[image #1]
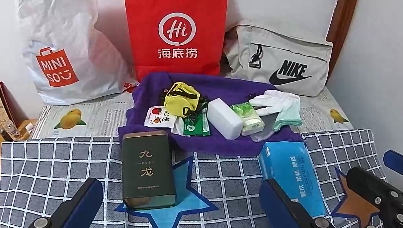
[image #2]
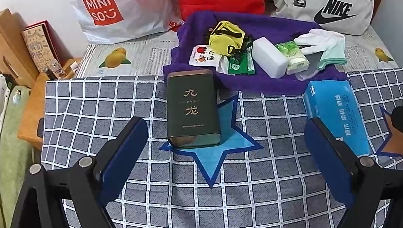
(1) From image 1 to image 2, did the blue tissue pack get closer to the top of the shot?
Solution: yes
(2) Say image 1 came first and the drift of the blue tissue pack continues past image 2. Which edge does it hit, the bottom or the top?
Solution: the top
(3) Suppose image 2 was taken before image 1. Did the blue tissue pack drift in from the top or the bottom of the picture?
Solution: the top
